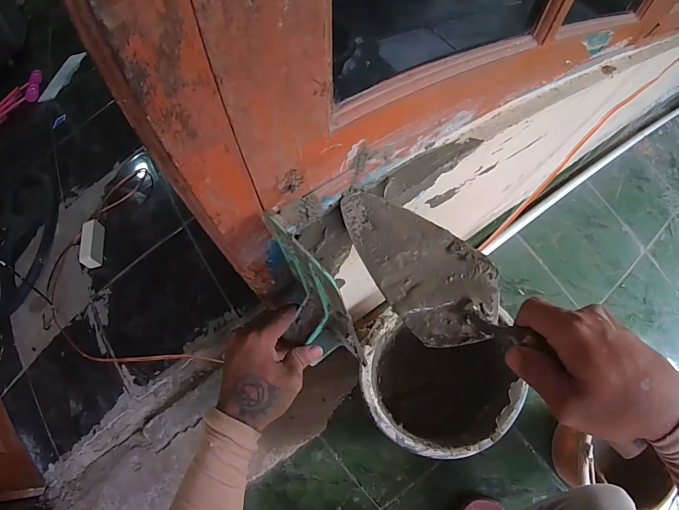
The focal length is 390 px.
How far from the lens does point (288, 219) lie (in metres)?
0.313

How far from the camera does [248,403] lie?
319mm

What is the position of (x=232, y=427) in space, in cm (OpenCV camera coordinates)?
(-10.1, 14.8, 31.4)

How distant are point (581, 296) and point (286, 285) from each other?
69.0 centimetres

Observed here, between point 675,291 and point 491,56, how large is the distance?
0.927 metres

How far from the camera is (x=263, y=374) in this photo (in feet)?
1.078

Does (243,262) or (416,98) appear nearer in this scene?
(416,98)

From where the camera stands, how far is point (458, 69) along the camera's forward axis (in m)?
0.273

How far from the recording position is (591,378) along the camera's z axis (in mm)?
176

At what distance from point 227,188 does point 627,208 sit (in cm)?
105.8

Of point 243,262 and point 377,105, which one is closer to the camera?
point 377,105

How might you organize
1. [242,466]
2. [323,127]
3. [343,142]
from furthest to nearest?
[242,466] > [343,142] > [323,127]

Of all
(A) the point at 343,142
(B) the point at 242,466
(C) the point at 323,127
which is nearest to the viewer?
(C) the point at 323,127

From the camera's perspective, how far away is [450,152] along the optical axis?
36.4cm

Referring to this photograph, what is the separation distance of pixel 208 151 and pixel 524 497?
2.612 feet

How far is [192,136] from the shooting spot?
0.590 ft

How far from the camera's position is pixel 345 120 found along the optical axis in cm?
25.4

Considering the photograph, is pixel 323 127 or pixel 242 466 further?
pixel 242 466

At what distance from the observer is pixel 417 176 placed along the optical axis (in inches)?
14.01

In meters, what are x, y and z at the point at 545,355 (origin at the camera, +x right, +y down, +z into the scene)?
(0.129, 0.063, 0.214)

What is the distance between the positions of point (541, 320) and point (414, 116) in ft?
0.610

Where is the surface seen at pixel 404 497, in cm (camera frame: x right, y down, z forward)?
(10.6, 45.6, 62.5)

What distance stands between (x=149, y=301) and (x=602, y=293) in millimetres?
1041
